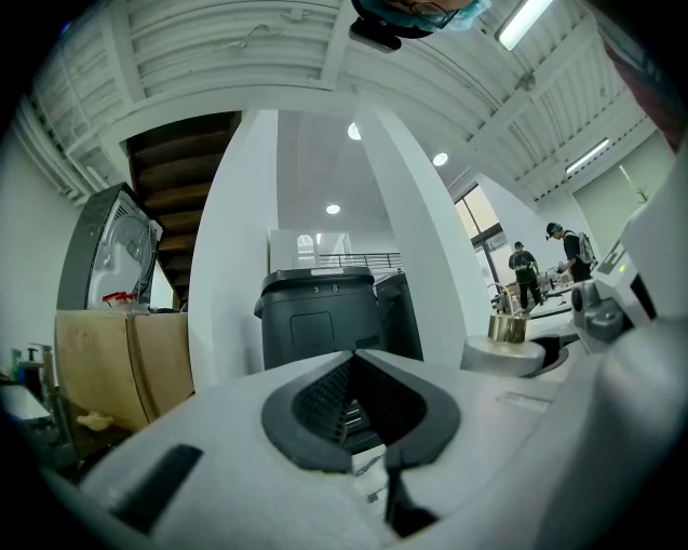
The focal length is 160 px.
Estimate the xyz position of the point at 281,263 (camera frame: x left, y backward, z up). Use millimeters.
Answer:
(642, -1625, 121)

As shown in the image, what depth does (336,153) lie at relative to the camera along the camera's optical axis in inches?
143.98

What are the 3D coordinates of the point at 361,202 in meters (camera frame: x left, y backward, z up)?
(-0.569, -5.185, 2.419)

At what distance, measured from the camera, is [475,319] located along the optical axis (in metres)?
0.453

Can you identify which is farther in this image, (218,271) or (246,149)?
(246,149)

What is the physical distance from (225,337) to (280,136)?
4.391 m

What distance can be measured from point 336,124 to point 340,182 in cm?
161.4

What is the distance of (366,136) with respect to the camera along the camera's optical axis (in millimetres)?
888

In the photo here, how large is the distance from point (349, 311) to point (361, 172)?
4714mm

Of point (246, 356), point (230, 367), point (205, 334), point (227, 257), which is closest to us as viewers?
point (205, 334)

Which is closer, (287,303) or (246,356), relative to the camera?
(287,303)

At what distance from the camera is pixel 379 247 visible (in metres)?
6.207

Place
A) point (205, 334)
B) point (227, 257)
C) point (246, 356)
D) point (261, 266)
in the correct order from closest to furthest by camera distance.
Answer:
1. point (205, 334)
2. point (227, 257)
3. point (246, 356)
4. point (261, 266)

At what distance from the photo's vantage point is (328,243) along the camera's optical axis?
5.597 meters

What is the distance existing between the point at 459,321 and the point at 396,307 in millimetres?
529

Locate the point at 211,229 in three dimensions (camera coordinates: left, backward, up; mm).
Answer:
(516, -529, 175)

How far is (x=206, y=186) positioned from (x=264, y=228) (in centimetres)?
72.9

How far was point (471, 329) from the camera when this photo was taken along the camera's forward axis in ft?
1.430

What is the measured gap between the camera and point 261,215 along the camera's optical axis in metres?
1.372

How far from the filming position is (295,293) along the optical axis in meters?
0.631

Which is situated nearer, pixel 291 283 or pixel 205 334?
pixel 205 334

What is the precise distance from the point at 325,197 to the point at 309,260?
382.1cm

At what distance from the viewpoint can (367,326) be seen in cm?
68.8
